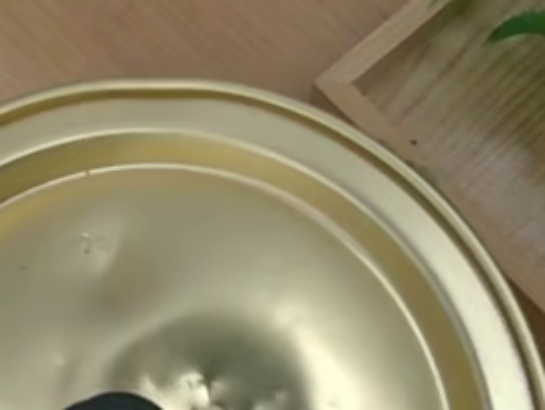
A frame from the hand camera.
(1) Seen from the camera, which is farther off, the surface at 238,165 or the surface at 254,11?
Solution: the surface at 254,11
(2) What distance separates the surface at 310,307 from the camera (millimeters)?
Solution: 167 millimeters
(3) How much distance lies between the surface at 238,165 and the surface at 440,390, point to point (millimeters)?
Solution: 65 millimeters
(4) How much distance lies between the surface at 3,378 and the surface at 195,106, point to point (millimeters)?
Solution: 73 millimeters
